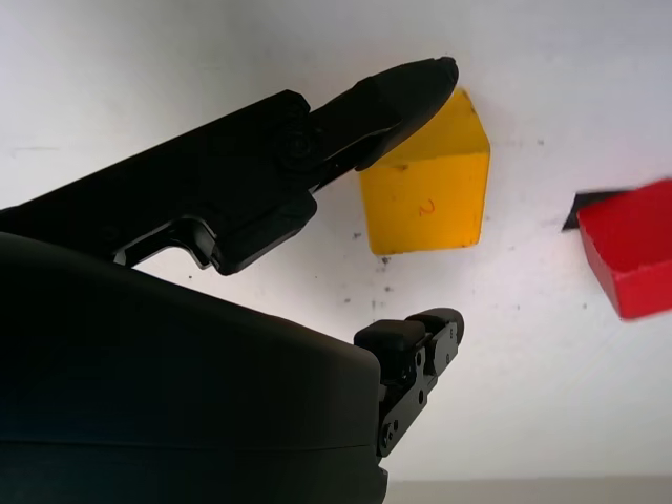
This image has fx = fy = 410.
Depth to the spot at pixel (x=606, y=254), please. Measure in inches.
7.8 inches

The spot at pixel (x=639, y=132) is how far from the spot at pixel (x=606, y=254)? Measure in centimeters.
5.8 centimeters

